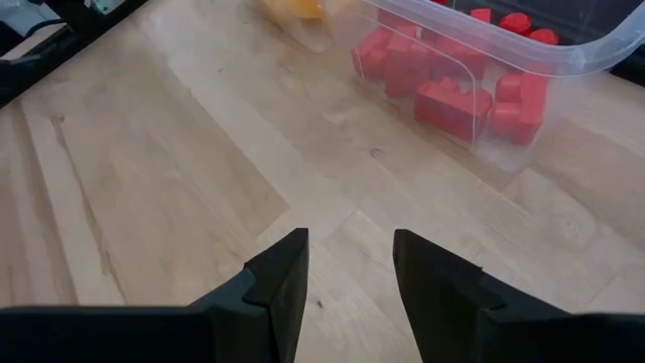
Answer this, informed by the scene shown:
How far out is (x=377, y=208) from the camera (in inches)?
11.91

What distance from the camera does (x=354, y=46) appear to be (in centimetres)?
32.3

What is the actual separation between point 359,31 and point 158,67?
370 mm

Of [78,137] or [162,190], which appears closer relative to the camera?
[162,190]

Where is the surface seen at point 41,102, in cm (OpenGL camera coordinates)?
(-49.3, 14.1, -56.2)

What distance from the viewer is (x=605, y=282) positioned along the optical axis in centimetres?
22.9

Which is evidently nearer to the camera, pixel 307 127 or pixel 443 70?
pixel 443 70

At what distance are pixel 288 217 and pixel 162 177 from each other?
183 millimetres

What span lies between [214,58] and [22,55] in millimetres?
421

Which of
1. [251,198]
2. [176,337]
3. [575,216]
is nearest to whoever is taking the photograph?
[176,337]

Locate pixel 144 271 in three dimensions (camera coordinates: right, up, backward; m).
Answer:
(-0.189, -0.093, -0.341)

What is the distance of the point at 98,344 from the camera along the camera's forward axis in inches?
1.35

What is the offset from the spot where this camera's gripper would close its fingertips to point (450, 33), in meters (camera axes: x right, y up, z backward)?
(0.062, 0.104, -0.075)

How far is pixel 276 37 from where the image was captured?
0.463m

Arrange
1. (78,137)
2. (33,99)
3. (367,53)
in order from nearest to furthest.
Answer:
(367,53), (78,137), (33,99)

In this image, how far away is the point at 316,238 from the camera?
0.305 meters

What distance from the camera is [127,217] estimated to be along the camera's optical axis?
38.3 centimetres

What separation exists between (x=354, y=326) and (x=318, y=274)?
0.052 meters

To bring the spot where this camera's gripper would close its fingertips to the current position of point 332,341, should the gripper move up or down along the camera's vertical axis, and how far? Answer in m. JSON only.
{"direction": "down", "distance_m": 0.108}

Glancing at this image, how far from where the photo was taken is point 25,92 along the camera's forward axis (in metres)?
0.595

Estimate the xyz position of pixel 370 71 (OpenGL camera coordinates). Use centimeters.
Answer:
(4.8, 11.5, -33.3)

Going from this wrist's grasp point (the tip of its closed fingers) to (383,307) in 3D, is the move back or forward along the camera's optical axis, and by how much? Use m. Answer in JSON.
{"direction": "forward", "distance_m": 0.152}

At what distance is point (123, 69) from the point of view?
0.539 metres

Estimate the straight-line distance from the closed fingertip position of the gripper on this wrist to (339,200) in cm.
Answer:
20.8

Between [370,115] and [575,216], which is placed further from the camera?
[370,115]

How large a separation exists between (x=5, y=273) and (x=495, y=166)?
0.568 metres

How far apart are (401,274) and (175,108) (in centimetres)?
44.2
